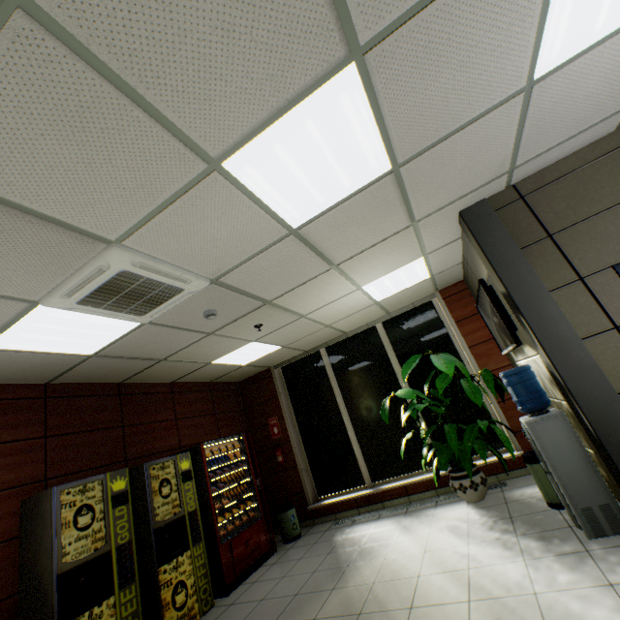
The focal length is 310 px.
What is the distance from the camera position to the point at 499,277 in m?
3.15

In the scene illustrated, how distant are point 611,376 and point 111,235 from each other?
4163mm

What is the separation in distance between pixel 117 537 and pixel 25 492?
3.88ft

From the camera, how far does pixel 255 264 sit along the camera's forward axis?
3.13 meters

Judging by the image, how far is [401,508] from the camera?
207 inches

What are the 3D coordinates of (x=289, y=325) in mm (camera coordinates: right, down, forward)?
(-340, 245, 5062)

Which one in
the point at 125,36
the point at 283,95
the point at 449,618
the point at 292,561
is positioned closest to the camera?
the point at 125,36

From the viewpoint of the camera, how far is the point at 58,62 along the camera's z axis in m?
1.28

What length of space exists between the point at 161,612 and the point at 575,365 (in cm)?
500

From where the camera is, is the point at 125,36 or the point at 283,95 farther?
the point at 283,95

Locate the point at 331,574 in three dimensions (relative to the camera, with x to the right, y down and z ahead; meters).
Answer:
(0.27, 3.26, 3.81)

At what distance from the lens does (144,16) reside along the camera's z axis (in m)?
1.24

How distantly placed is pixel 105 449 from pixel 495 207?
5.90 meters

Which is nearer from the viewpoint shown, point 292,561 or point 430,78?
point 430,78

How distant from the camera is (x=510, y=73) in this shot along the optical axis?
203 centimetres

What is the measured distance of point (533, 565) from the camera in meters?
2.71

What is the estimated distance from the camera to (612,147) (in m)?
2.97

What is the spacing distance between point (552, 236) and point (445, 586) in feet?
11.3

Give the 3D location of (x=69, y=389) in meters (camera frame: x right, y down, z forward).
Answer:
(-3.38, 1.12, 4.35)

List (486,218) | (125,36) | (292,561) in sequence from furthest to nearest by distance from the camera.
(292,561), (486,218), (125,36)

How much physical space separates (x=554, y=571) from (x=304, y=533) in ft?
14.4

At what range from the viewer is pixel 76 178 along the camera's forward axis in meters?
1.75

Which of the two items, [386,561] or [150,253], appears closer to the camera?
[150,253]
